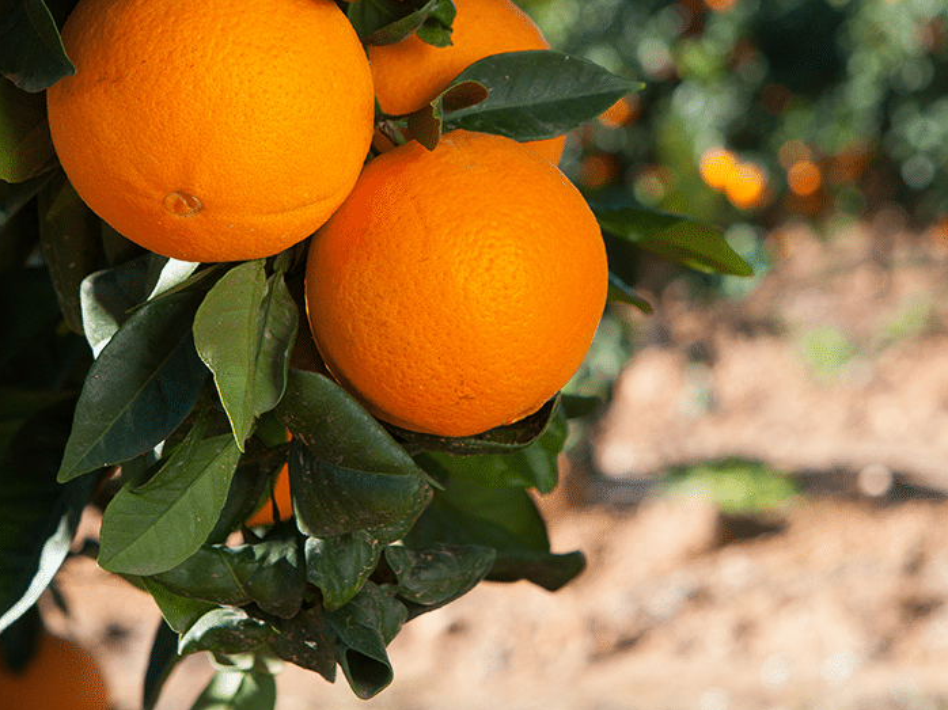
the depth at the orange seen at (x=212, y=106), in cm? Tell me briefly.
The camera is separated from the orange seen at (x=212, y=106) by 39.4 centimetres.

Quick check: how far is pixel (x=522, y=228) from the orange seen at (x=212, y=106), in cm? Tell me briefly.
A straight line from pixel (x=522, y=228) to the orange seen at (x=212, y=106) would be 8.9 centimetres long.

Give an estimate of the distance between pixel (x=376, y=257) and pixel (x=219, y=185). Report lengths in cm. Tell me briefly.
A straight line from pixel (x=376, y=257) to pixel (x=219, y=185) would be 4.8 centimetres long.

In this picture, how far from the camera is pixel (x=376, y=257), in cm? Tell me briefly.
Looking through the camera, pixel (x=376, y=257) is about 41.6 centimetres away.

